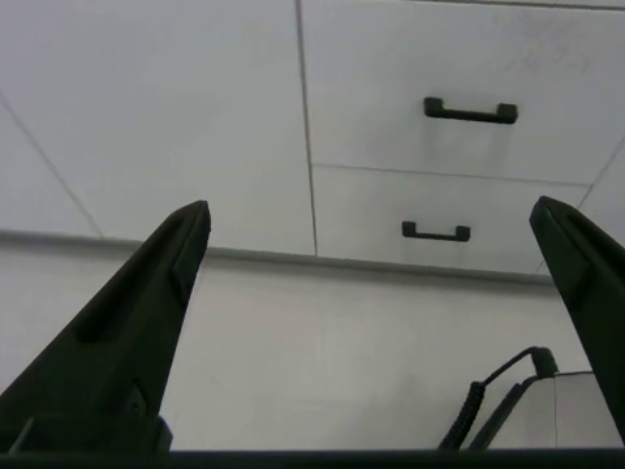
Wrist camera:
What's the 3D distance the point at (222,51) to the point at (195,52), in centimetres? Round it.
3
Camera distance of the point at (585,38), in centimetres? Round it.
38
I'd like to know how much farther the point at (198,394) is than the point at (222,51) from where the camera is. Report lengths in centimetres. Round it.
22
From the viewpoint of this shot, is the point at (195,52) under 100cm away? (yes/no)
yes
What's the depth to the point at (416,159), in centimetres? Round it.
51
Given the point at (610,206) and the point at (406,397), return the one closer to the camera.
point at (610,206)
What is the direct line distance between the point at (198,394) and the point at (585,38), in centimetres? Round it.
68
